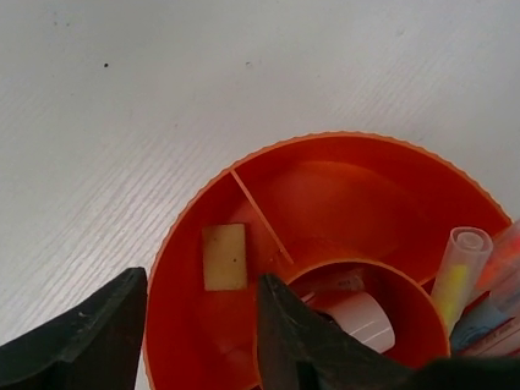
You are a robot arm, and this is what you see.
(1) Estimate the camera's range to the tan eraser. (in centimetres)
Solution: around 23.6 cm
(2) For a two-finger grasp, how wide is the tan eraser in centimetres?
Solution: around 2.1 cm
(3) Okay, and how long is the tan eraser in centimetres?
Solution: around 3.2 cm
